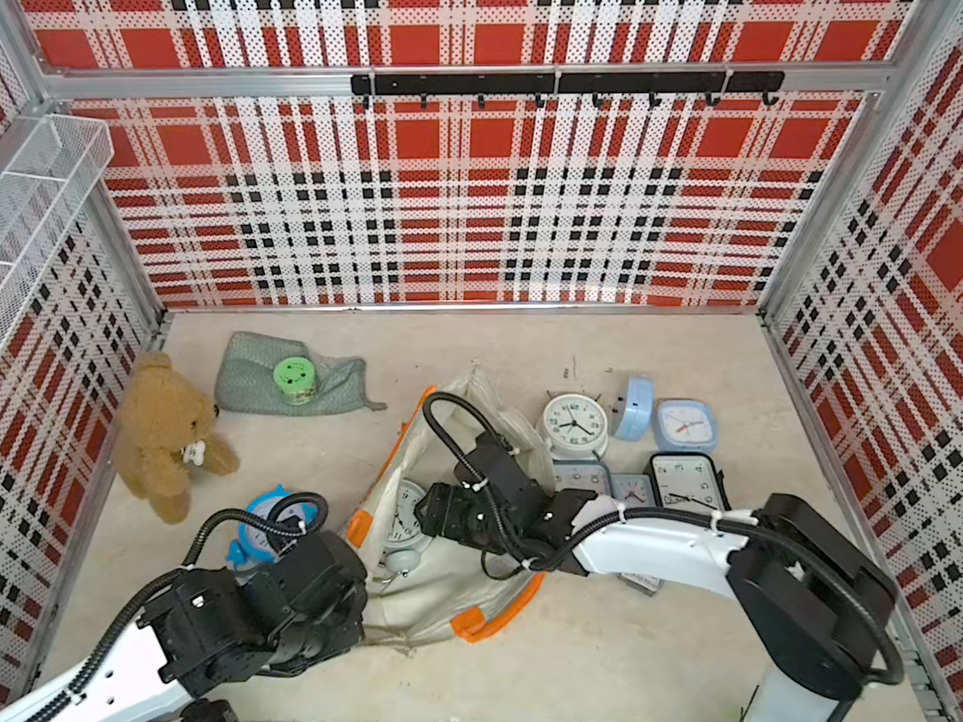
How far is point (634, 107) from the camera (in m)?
0.965
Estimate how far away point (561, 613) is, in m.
0.873
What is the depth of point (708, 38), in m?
0.886
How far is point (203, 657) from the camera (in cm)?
47.3
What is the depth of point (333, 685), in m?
0.817
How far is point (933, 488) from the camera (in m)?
0.873
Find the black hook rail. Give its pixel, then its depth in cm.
(714, 84), 89.5 cm
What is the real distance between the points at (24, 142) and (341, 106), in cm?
42.3
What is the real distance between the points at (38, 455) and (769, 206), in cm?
121.5
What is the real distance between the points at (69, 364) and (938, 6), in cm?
130.2
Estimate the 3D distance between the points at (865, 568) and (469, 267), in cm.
86.0
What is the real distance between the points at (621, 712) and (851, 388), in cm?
63.4
